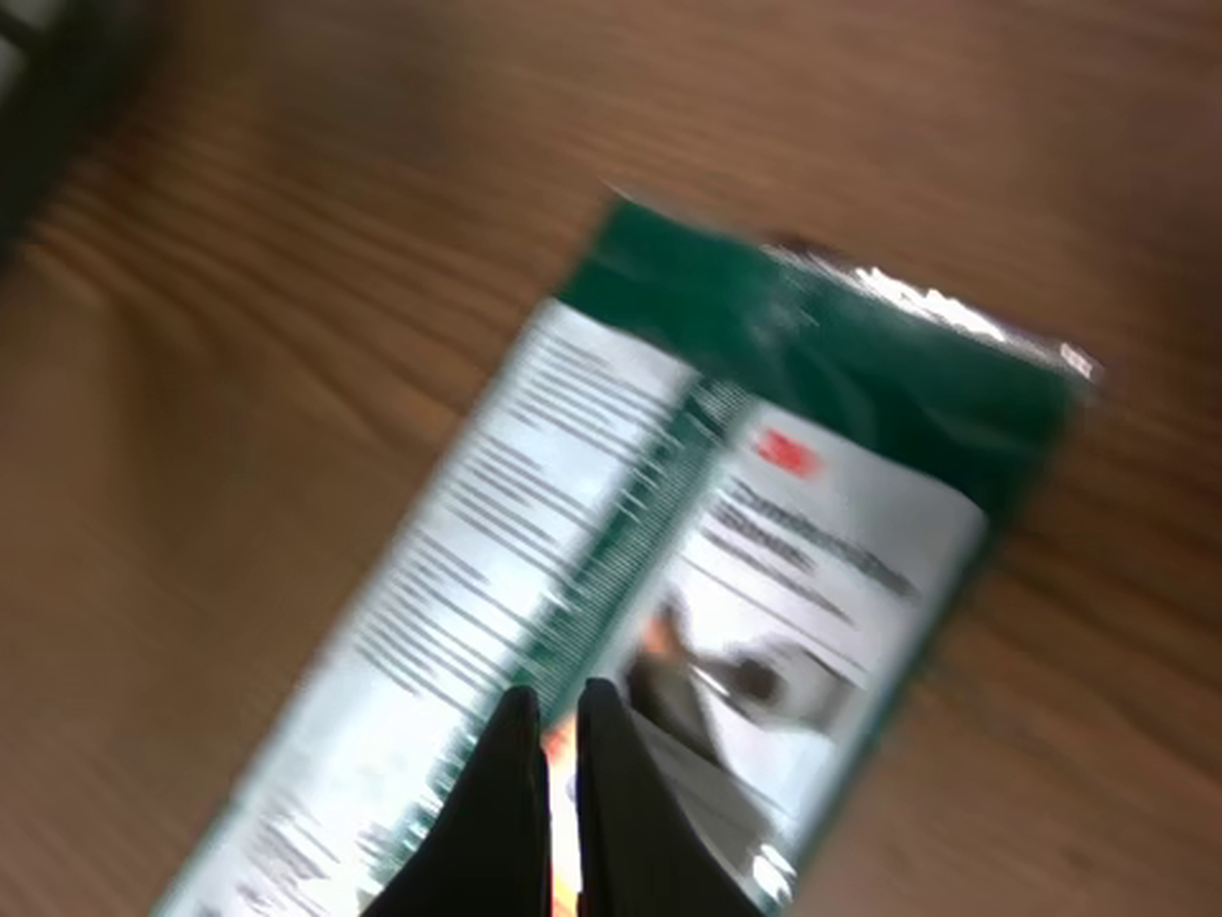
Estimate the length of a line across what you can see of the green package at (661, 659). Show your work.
Actual size ≈ 13.3 cm
Edges: (419, 505), (849, 778)
Apparent size = √((849 − 419)² + (778 − 505)²) = 509 px
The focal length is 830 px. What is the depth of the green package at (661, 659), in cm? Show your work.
Depth = focal length × actual size / apparent size = 830 × 13.3 / 509 = 21.7 cm
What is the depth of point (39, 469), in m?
0.303
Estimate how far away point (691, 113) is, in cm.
26.4
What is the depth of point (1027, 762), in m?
0.191
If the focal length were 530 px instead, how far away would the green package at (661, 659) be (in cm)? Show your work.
Depth = focal length × actual size / apparent size = 530 × 13.3 / 509 = 13.8 cm
